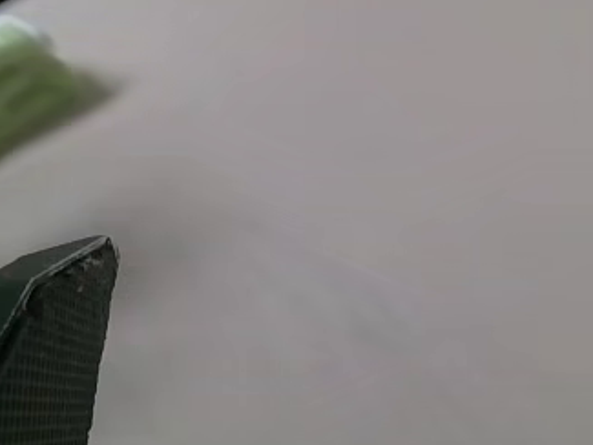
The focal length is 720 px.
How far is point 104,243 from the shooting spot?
0.100 meters

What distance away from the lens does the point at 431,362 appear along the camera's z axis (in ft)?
0.735

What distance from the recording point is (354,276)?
266mm

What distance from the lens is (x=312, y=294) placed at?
264mm

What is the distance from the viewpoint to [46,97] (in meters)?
0.470

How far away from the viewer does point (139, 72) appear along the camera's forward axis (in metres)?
0.491

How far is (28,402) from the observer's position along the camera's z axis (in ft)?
0.232

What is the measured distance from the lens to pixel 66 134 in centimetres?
44.5

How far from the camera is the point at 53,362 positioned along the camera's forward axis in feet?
0.255
